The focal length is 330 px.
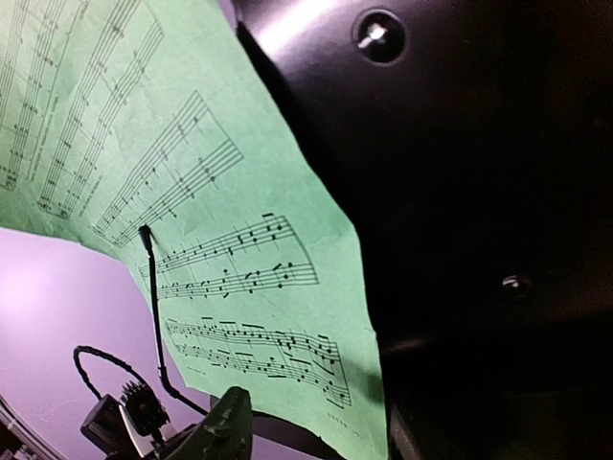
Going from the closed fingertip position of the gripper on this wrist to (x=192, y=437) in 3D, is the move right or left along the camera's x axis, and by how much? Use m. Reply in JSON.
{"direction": "left", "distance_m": 0.029}

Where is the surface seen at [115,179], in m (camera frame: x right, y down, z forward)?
(-0.093, -0.023, 0.134)

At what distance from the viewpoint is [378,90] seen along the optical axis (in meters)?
0.063

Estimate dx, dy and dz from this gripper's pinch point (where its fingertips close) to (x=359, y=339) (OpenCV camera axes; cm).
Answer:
(1.3, -2.1, 0.0)

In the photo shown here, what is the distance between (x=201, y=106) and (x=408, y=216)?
0.064m

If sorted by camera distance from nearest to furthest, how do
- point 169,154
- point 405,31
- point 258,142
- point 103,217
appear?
point 405,31 → point 258,142 → point 169,154 → point 103,217

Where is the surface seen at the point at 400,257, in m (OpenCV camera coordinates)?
(0.023, 0.008, 0.080)

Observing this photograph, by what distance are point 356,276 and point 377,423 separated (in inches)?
2.28

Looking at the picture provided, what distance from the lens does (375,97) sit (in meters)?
0.065

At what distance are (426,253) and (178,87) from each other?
8.4 cm

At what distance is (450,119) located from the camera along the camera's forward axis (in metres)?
0.059

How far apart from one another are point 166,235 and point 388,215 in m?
0.105

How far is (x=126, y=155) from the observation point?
11.8cm

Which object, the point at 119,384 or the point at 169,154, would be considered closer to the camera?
the point at 169,154

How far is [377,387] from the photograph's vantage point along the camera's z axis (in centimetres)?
9.3

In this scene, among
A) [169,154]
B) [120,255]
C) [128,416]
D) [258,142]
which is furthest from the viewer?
[128,416]

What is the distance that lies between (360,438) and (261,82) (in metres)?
0.127

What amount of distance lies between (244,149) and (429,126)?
50 millimetres

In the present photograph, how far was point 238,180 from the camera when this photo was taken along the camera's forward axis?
9.5cm

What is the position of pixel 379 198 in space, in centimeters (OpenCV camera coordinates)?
(1.6, -0.7, 7.5)

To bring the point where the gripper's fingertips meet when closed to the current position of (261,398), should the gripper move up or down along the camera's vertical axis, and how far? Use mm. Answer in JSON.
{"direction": "down", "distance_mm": 34}

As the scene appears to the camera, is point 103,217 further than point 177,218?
Yes

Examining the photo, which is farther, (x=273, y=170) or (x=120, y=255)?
(x=120, y=255)

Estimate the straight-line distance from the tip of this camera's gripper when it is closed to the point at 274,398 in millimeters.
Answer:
63

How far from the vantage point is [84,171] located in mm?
137

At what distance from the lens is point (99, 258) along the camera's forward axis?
20.44 inches

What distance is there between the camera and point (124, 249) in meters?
0.185
